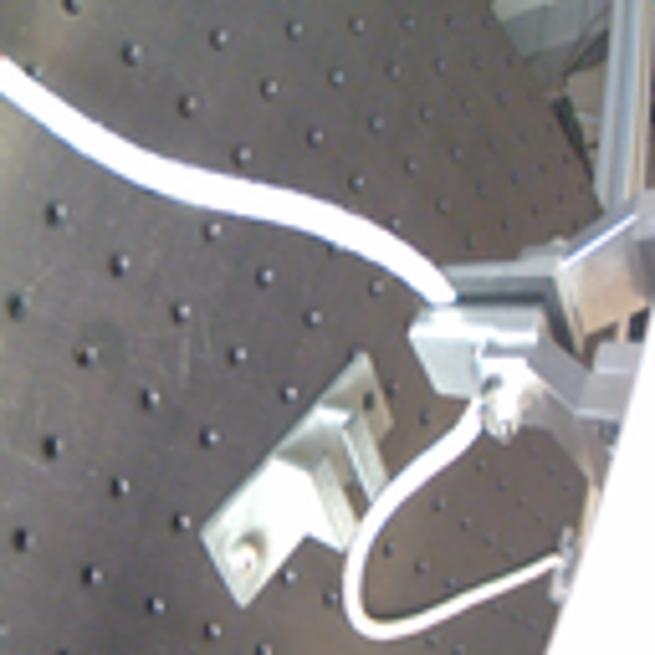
How far is the spot at pixel (539, 365) from where the picture was taken? No need to be exact.
=> 0.11 meters
What's the camera depth reading for the grey clip at (314, 478)? No need to be exact.
=> 0.18 meters
What's the extra depth of the spot at pixel (217, 575) beyond the spot at pixel (33, 596)? No need to be exact.
=> 0.04 meters
